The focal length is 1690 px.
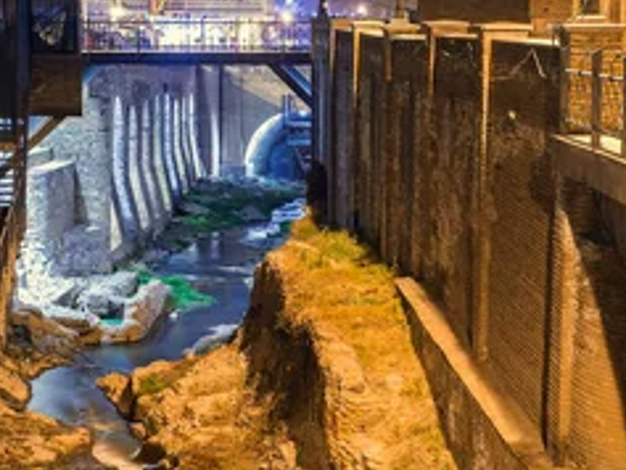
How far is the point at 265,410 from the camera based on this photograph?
2525 centimetres

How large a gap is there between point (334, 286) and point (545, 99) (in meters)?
10.1

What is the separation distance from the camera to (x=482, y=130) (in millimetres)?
19828

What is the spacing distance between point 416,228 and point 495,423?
288 inches

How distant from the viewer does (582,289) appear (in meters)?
15.5

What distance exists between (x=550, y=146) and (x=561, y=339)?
6.23ft

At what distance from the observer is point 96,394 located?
29.8m

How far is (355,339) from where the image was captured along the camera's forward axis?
23.7m

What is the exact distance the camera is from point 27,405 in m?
28.5

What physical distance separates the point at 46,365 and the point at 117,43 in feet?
72.4

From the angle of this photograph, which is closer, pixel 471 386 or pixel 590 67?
pixel 590 67

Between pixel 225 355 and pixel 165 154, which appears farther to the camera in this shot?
pixel 165 154

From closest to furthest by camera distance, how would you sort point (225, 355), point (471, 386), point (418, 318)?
point (471, 386), point (418, 318), point (225, 355)

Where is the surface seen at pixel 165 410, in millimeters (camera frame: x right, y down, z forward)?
(-2285, 2715, 26049)

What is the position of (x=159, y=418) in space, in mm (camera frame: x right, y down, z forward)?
(-2351, 2819, 25875)

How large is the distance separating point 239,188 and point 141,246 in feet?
46.1

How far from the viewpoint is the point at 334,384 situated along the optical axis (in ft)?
73.2

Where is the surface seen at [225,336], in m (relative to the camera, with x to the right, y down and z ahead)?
(-1.84, 2.16, 35.73)

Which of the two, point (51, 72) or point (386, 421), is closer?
point (386, 421)

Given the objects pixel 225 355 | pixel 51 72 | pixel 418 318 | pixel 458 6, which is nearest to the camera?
pixel 418 318

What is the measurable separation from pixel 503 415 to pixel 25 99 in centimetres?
1765

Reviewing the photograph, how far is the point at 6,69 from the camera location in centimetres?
3225

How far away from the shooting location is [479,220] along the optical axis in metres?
20.0
